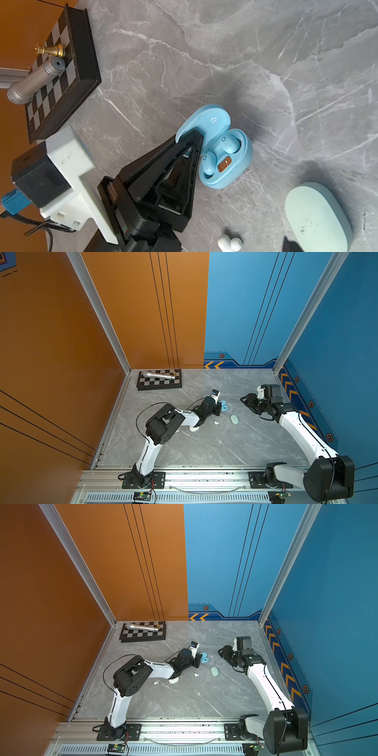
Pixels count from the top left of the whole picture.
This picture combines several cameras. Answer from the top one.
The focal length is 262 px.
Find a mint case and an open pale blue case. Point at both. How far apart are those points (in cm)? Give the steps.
Mint case: pixel (317, 222), depth ~ 20.7 cm
Open pale blue case: pixel (216, 181), depth ~ 23.7 cm
Offset across the image ~ 8.3 cm
Depth offset = 23.7 - 20.7 = 3.0 cm
Distance = sqrt(offset across the image**2 + depth offset**2) = sqrt(8.3**2 + 3.0**2) = 8.8 cm
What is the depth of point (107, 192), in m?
0.26
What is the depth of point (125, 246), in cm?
21.1
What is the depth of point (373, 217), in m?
0.21
